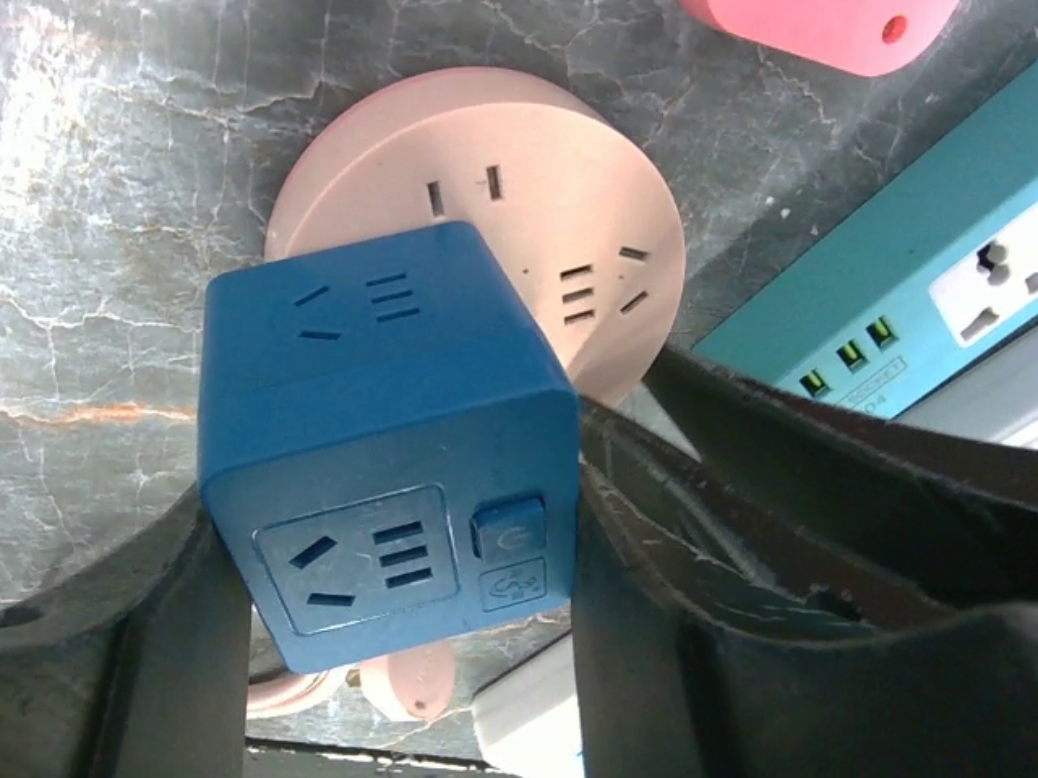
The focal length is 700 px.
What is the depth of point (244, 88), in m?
0.153
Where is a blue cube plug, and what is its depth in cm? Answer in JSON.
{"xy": [388, 397], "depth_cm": 10.6}
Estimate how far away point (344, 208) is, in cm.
14.2
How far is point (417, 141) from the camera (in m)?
0.137
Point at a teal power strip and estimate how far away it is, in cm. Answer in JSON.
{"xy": [972, 243], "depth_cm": 18.0}
